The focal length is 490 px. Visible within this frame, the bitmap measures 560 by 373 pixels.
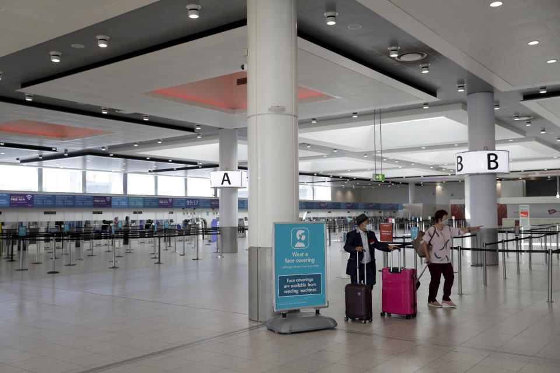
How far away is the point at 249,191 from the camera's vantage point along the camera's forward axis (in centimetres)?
760

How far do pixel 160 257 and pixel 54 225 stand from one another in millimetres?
14467

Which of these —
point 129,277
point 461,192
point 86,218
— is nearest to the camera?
point 129,277

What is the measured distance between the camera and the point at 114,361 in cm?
542

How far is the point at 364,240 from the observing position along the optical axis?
310 inches

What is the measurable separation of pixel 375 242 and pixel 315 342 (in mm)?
2464

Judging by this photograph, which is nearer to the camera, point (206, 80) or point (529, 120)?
point (206, 80)

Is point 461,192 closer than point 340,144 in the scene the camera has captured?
No

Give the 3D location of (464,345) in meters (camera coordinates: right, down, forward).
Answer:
(2.21, 1.90, 5.89)

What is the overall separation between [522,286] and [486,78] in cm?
556

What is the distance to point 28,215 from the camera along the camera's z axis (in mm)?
28969

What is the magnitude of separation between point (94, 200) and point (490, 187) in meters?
24.9

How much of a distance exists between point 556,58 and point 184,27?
8301 millimetres

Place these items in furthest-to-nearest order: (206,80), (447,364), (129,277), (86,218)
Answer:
(86,218) → (206,80) → (129,277) → (447,364)

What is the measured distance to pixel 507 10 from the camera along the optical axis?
8.36 m

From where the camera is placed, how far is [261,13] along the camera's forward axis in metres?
7.44

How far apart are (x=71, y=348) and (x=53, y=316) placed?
2319 millimetres

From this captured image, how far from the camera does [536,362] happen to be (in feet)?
17.0

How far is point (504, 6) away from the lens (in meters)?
8.20

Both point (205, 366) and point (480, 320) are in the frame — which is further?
point (480, 320)

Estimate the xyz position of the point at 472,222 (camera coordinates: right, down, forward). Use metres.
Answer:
(6.07, 1.13, 15.49)

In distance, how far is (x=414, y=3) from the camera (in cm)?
810

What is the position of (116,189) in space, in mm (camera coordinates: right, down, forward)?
(-12257, 240, 36875)
